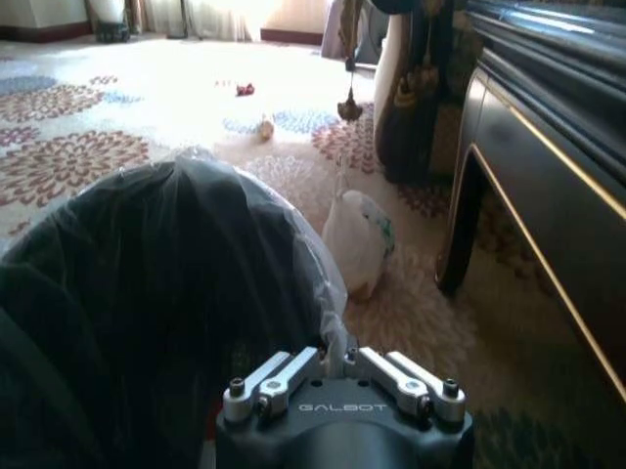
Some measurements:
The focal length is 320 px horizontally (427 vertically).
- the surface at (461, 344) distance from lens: 727 mm.
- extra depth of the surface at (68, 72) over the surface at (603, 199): 1868 mm.
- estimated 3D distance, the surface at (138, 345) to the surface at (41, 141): 1653 mm.
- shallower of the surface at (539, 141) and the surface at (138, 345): The surface at (138, 345).
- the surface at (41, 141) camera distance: 1400 mm.
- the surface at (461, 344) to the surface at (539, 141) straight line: 394 mm.
